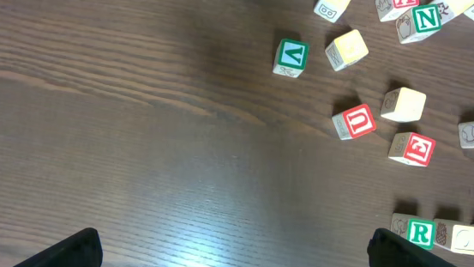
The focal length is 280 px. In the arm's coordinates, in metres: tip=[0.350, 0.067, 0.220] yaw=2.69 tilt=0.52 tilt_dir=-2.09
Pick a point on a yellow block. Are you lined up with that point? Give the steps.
Yellow block: at (349, 42)
Spot straight below the gripper: (224, 188)
Gap right in the picture ≈ 0.134 m
Gap up in the picture ≈ 0.159 m
Picture right, in the arm's axes = (cos(yaw), sin(yaw)) = (cos(2.69), sin(2.69)) = (-0.900, 0.436)
Picture up, in the arm's axes = (-sin(yaw), cos(yaw)) = (-0.436, -0.900)
Move = gap right · picture right + gap up · picture up = 0.134 · (-0.900, 0.436) + 0.159 · (-0.436, -0.900) = (-0.190, -0.085) m
Target = tip + move = (0.350, 0.067) + (-0.190, -0.085) = (0.160, -0.018) m
Distance to move = √((-0.190)² + (-0.085)²) = 0.208 m
Lined up (within 0.02 m)? 0.208 ≥ 0.02, so no
